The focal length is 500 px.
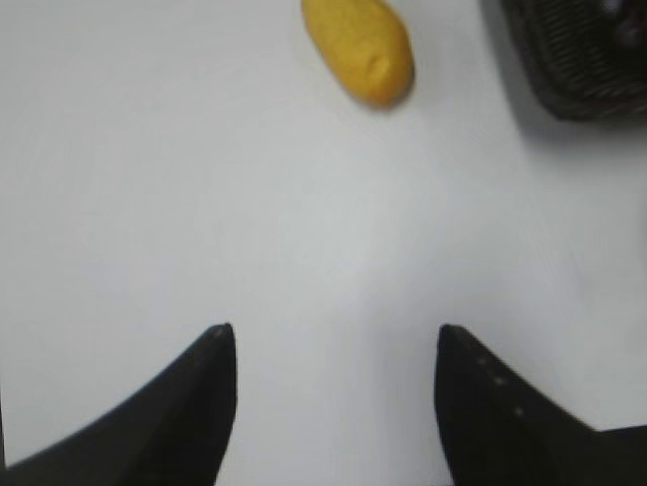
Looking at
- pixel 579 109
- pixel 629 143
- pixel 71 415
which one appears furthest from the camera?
pixel 71 415

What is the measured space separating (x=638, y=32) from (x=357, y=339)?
10.35 inches

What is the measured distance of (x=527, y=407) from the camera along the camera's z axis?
0.08m

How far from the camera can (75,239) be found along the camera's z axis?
39.7 cm

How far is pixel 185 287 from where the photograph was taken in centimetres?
38.1

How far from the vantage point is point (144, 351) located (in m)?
0.38

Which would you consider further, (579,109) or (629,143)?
(629,143)

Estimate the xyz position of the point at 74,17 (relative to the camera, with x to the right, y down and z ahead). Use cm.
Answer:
(-20.7, -18.7, 41.4)

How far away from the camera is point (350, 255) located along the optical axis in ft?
1.19

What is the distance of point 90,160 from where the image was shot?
0.40 m

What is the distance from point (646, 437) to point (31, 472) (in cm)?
36.7

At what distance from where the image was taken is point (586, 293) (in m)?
0.34

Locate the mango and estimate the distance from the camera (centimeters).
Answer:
(360, 49), 33.0 centimeters

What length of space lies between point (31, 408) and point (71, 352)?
2.08 inches

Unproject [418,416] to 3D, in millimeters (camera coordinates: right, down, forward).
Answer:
(66, 119, 349)

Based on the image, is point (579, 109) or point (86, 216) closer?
point (579, 109)

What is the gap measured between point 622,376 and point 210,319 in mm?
284

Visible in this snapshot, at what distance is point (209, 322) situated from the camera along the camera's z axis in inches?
14.81

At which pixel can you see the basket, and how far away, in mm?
(567, 69), 300 mm
